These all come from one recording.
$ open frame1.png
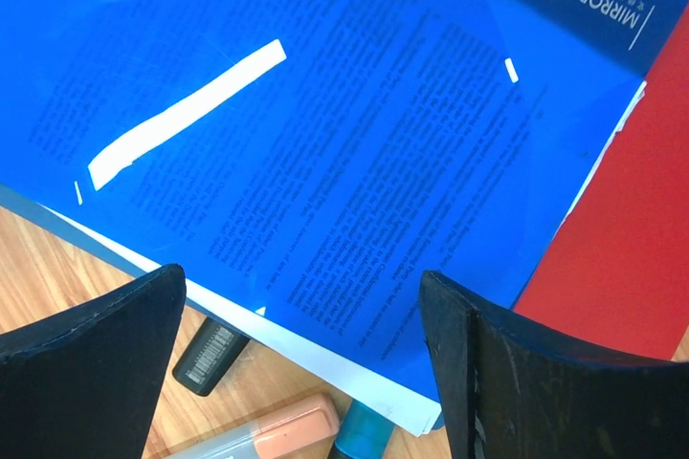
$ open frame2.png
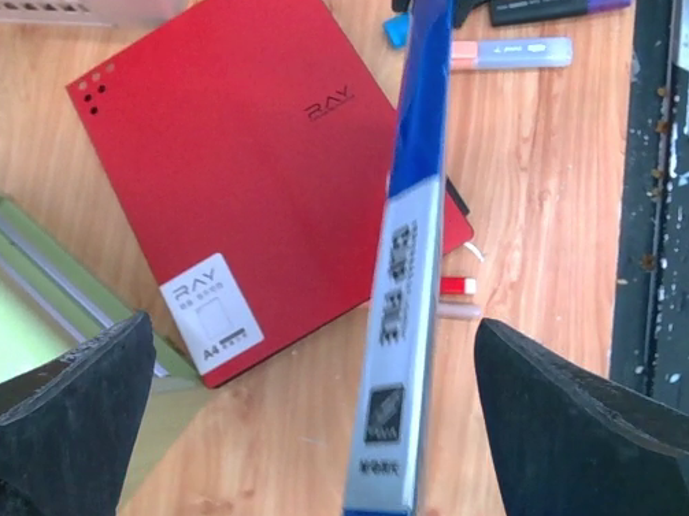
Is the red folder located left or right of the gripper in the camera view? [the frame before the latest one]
Right.
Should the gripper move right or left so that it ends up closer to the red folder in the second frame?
Left.
